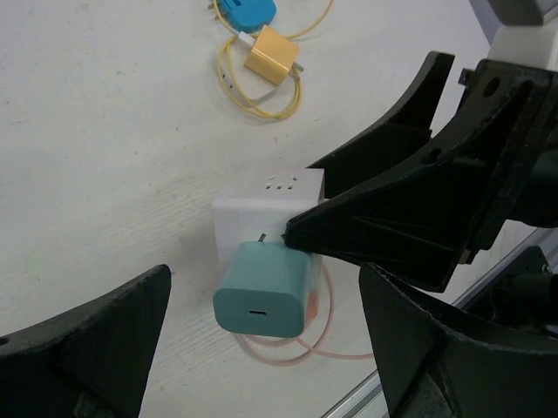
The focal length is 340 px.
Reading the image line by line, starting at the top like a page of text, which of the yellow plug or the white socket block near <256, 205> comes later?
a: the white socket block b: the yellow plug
a
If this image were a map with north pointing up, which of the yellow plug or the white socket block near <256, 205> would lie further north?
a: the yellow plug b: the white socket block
a
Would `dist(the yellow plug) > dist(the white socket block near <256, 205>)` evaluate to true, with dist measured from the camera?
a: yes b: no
a
